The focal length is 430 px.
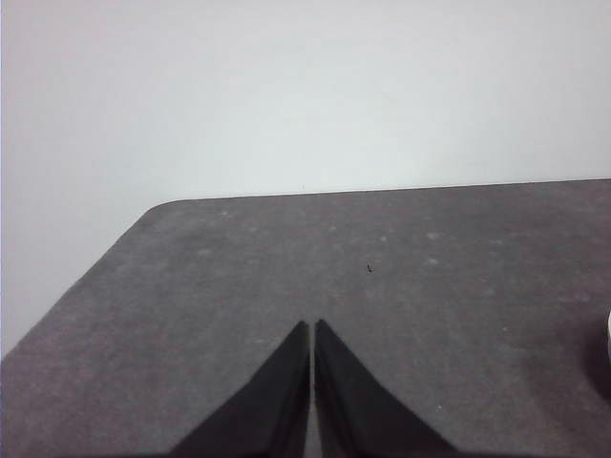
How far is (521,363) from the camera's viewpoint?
0.349 meters

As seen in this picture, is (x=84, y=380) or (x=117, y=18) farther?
(x=117, y=18)

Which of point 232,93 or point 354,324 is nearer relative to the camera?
point 354,324

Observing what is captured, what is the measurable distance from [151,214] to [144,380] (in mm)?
399

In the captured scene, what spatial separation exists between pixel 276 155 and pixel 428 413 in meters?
0.505

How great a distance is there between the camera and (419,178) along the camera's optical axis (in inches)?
29.22

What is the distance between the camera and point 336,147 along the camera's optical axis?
71.7 centimetres

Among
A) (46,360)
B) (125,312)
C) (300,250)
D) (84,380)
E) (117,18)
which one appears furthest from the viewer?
(117,18)

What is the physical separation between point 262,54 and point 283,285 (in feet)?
1.238

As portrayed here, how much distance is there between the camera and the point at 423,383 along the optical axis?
0.334 metres

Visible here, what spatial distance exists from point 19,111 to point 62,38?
0.136 metres

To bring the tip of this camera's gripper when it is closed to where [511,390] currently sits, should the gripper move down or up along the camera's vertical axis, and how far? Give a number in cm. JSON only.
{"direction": "down", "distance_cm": 9.0}

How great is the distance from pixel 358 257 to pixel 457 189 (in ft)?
0.989

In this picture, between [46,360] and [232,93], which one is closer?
[46,360]

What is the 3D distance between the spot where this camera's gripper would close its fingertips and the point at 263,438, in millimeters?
54

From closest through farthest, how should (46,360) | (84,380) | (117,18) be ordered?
(84,380) < (46,360) < (117,18)

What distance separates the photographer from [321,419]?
0.110 m

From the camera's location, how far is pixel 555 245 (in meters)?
0.535

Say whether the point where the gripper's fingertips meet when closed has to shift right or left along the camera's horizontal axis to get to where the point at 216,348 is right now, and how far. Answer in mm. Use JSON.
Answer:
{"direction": "left", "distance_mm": 86}

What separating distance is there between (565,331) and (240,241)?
38.6 centimetres

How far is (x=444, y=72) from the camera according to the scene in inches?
26.62

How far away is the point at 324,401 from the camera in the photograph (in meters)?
0.098

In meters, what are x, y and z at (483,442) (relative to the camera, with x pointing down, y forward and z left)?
(0.139, 0.283, -0.111)

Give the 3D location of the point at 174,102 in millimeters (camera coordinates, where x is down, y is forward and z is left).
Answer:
(-199, 682, 217)

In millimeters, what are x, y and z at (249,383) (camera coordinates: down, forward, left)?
(31, 88, 13)

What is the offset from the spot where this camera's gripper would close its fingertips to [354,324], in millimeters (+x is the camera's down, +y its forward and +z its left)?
(60, 281, -38)

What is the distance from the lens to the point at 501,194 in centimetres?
70.7
